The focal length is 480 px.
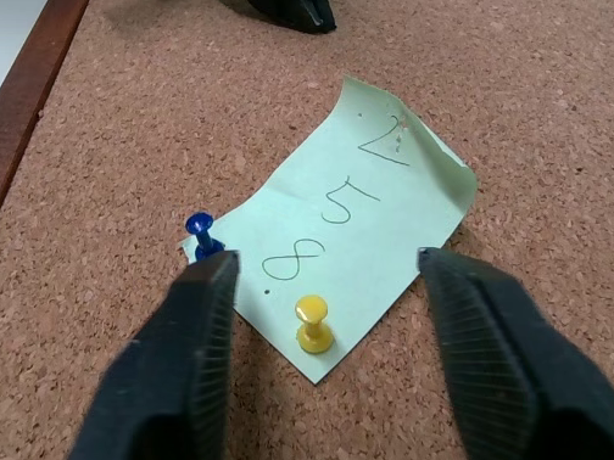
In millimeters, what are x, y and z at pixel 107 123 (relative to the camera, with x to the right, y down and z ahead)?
(-67, -36, 157)

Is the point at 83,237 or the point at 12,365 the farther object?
the point at 83,237

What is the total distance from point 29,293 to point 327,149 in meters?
0.092

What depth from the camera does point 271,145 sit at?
0.493 feet

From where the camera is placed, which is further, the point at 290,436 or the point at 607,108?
the point at 607,108

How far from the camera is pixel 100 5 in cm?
21.2

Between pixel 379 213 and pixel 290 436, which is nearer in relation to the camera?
pixel 290 436

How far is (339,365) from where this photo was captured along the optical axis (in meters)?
0.105

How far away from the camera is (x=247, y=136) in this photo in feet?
0.501

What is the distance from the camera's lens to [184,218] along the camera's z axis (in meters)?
0.131

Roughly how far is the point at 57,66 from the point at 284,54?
0.088m

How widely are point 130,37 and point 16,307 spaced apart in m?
0.127

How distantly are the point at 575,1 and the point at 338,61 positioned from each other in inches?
4.51

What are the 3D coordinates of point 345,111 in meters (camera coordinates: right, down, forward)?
(0.013, -0.039, 0.159)

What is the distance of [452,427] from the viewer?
98 millimetres

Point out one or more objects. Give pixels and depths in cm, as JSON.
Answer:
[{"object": "green note", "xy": [342, 223], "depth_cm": 13.1}, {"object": "yellow pushpin", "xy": [313, 326], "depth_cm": 10.3}, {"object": "blue pushpin", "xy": [201, 233], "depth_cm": 11.6}]

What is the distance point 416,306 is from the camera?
11.5cm

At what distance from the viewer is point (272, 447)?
0.094 meters
